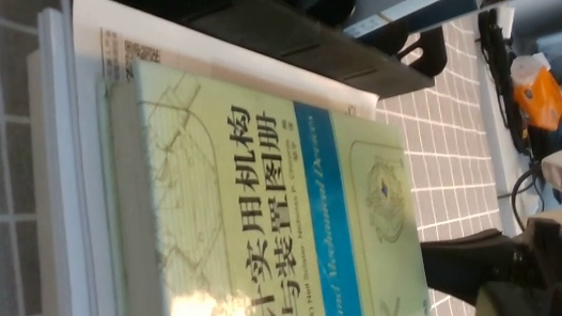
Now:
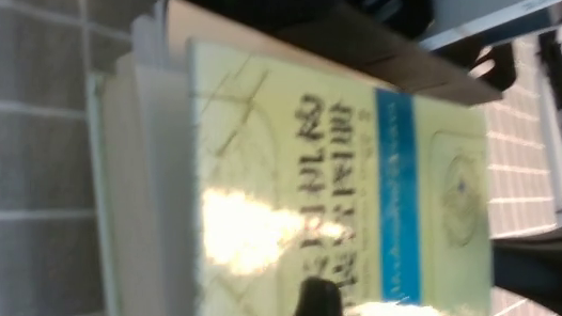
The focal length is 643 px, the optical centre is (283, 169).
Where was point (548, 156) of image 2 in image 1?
[489, 142]
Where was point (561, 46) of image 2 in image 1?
[502, 31]
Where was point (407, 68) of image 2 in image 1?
[336, 56]
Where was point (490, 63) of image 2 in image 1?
[419, 50]
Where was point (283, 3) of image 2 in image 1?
out of view
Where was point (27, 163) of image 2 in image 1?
out of view
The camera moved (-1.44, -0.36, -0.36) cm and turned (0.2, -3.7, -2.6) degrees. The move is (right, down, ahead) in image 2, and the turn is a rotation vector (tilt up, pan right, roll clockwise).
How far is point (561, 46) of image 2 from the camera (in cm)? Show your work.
Match in image 1: (502, 31)
Lens distortion: small
With the camera's turn undone = (502, 31) rotated by (-0.2, 3.7, 2.6) degrees = (555, 41)
Shift in x = 555 - 561 = -6 px, too small to triangulate
Estimated depth: about 104.6 cm
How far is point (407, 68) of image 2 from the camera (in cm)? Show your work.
Match in image 1: (336, 56)
Lens distortion: small
With the camera's turn undone = (336, 56) rotated by (-0.2, 3.7, 2.6) degrees = (383, 61)
Shift in x = 383 - 407 = -24 px
Pixels from centre = 383 - 283 = 100 px
Depth = (focal length * move right - pixels from centre * move ahead) / shift = (643 * (-1.44) - 100 * (-0.36)) / (-24) = (-925.92 - (-36)) / (-24) = -889.92 / (-24) = 37.1 cm
